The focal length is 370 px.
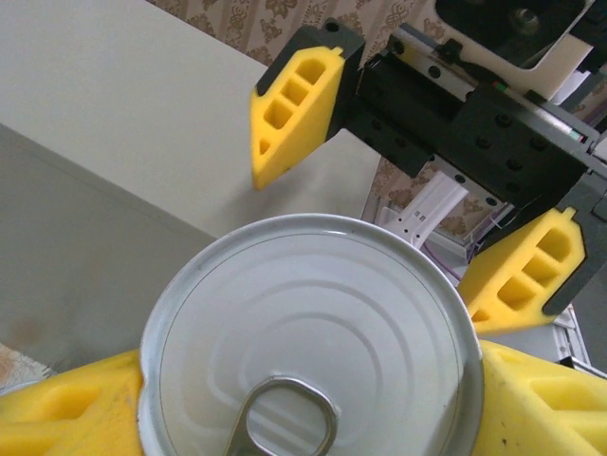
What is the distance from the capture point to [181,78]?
279 mm

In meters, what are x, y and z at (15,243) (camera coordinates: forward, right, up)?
(0.261, -0.208, -0.011)

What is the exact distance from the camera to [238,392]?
77 mm

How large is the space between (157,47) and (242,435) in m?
0.310

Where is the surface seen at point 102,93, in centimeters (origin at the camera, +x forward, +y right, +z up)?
(23.4, -13.0, 8.6)

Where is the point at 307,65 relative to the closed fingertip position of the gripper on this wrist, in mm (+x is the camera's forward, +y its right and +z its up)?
(63, -1, 104)

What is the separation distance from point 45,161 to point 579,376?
23.9cm

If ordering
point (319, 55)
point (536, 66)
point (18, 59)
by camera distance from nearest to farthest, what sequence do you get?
point (536, 66) → point (319, 55) → point (18, 59)

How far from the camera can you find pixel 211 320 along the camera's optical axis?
3.12 inches

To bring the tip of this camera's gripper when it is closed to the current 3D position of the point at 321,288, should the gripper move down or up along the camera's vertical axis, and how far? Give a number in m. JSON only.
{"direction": "up", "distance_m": 0.021}

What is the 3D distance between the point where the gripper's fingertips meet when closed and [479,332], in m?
0.073

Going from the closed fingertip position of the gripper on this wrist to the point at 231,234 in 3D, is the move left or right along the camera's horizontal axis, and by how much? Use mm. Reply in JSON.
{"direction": "left", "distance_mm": 18}

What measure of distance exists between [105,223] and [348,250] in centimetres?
18.2

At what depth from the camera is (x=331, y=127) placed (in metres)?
0.198

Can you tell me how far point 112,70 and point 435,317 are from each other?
0.269 meters

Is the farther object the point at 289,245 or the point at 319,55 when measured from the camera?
the point at 319,55

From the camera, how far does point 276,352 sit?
79 mm

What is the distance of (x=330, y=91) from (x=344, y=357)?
0.400 ft

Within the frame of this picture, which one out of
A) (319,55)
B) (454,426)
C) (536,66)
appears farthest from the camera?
(319,55)

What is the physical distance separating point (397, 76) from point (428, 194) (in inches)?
14.29

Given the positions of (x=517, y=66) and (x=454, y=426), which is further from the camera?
(x=517, y=66)

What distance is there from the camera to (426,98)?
0.175 meters

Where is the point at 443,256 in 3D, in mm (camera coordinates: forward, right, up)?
(830, 308, -64)

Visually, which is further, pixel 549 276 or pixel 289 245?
pixel 549 276

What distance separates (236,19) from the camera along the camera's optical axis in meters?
0.735

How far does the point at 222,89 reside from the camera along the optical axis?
0.288 meters

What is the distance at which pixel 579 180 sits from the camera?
13.5 cm
